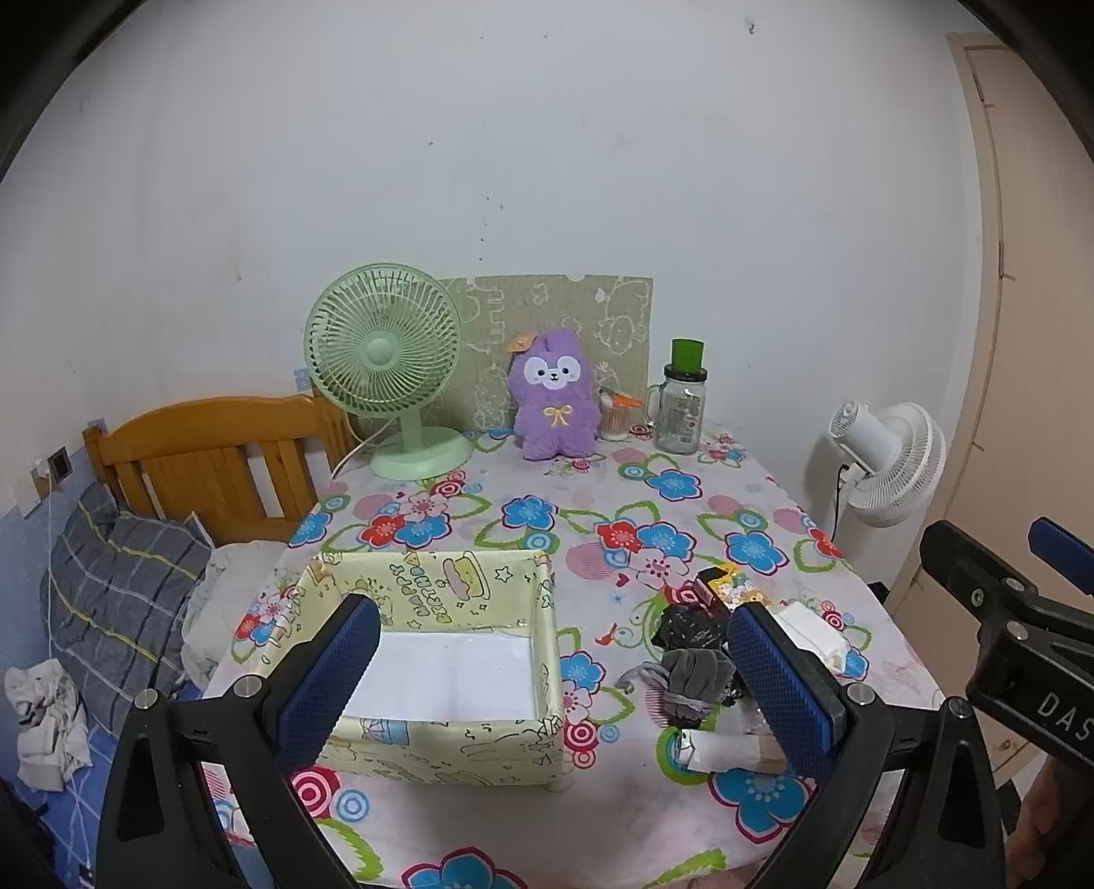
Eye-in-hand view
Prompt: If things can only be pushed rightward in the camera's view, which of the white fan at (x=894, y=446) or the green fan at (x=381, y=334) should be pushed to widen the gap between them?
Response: The white fan

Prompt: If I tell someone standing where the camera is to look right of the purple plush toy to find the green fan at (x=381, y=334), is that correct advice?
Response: No

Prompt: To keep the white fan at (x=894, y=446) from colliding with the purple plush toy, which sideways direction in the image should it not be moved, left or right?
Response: Left

